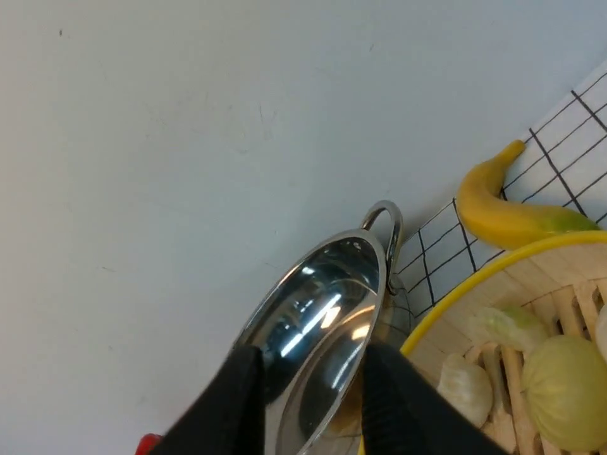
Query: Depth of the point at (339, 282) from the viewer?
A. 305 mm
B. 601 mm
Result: B
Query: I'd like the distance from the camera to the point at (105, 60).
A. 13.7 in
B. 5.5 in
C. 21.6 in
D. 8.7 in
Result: C
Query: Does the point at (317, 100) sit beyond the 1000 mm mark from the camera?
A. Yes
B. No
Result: B
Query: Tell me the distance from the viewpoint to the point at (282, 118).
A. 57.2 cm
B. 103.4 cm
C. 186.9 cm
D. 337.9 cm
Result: A
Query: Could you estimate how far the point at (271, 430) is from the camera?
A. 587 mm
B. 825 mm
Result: A
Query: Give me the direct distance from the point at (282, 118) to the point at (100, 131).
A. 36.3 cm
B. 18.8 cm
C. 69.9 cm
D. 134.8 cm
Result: B
